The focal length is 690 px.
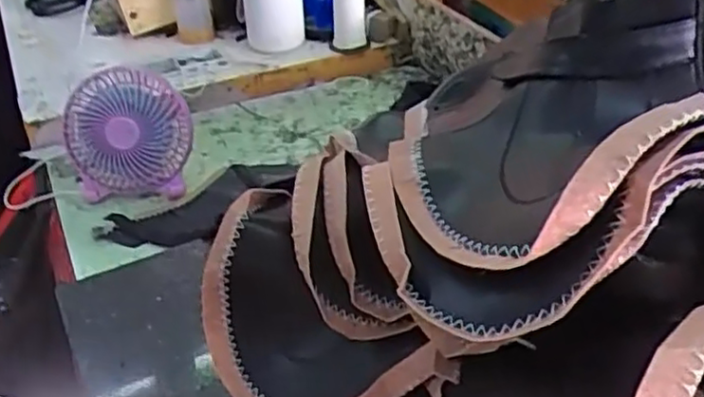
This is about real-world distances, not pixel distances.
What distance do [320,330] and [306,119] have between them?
0.453 meters

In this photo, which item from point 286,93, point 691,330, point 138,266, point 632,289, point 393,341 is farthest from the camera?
point 286,93

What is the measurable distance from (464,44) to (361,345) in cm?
54.3

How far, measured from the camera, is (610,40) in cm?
38.3

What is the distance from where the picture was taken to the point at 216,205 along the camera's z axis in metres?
0.666

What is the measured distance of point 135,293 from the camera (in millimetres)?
576

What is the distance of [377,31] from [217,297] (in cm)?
55.4

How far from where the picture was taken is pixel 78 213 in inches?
27.48

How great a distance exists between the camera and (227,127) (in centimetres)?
80.9

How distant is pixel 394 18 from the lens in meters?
0.919

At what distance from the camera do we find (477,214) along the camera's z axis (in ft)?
1.095

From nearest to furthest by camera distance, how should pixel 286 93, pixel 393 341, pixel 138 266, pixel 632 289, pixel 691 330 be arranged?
pixel 691 330 → pixel 632 289 → pixel 393 341 → pixel 138 266 → pixel 286 93

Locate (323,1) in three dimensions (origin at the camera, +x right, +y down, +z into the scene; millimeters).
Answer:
(-38, -257, 901)

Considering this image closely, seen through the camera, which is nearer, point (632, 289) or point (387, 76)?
point (632, 289)

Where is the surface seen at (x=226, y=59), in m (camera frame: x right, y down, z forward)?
(-0.159, -0.175, 0.871)

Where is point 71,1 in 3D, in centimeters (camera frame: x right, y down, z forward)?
(-39.5, -27.7, 97.3)

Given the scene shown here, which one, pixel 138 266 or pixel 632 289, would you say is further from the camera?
pixel 138 266

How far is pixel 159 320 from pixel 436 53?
0.550m

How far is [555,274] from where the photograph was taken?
292 mm

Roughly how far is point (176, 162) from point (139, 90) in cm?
8.3

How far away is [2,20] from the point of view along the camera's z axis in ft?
3.269

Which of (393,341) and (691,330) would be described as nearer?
(691,330)

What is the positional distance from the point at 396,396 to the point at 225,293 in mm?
128
